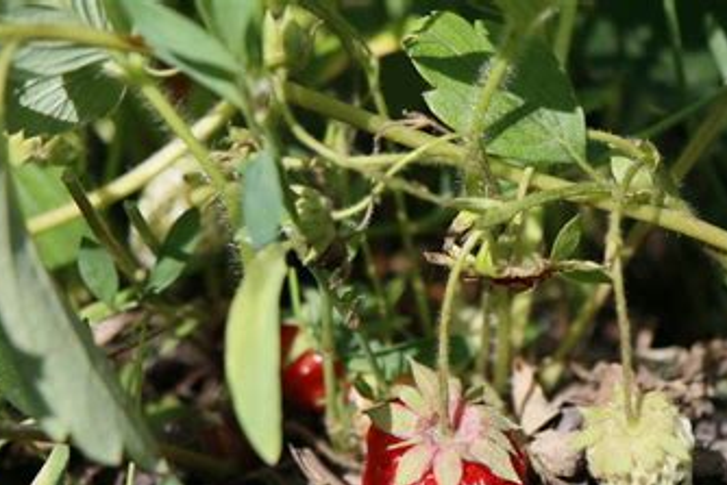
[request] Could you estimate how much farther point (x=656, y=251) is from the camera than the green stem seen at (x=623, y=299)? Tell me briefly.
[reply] Around 13.0 cm, I think.
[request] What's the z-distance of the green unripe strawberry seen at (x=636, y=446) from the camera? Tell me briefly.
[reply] 38.7 cm from the camera.
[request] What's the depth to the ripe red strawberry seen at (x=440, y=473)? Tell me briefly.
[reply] Roughly 39.2 cm from the viewpoint.
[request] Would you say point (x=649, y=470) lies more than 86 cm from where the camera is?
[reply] No.
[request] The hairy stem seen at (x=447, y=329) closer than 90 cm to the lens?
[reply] Yes.
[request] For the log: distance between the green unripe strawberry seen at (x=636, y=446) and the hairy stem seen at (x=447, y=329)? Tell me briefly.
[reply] About 3.8 cm apart.
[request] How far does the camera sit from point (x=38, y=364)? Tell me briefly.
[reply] 34.5 cm or so.
